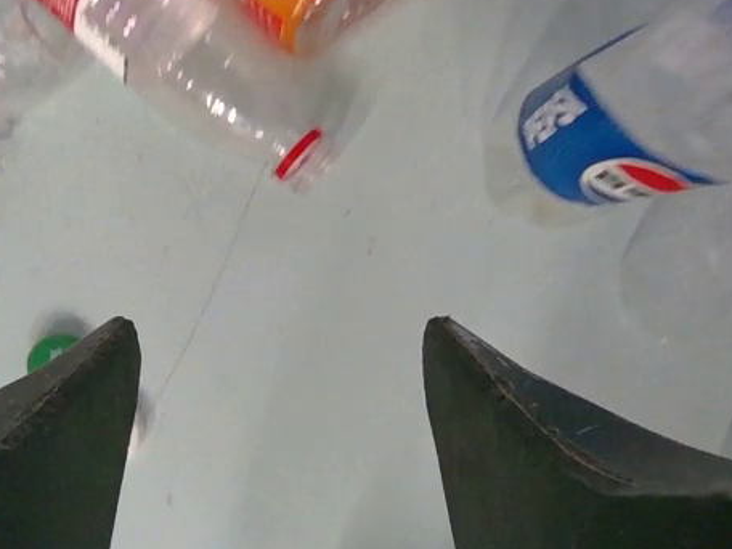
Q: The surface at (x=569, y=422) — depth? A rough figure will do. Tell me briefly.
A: From where the picture was taken, the surface at (x=569, y=422) is about 4 in away.
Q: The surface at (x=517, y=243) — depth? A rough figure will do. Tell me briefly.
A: From where the picture was taken, the surface at (x=517, y=243) is about 15 in away.
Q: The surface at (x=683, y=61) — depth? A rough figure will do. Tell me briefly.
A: From where the picture was taken, the surface at (x=683, y=61) is about 8 in away.
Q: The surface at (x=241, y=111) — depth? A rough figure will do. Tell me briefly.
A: From where the picture was taken, the surface at (x=241, y=111) is about 13 in away.
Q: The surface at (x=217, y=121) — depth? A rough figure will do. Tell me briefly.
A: From where the picture was taken, the surface at (x=217, y=121) is about 13 in away.
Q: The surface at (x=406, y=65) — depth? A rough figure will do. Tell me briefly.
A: From where the picture was taken, the surface at (x=406, y=65) is about 15 in away.
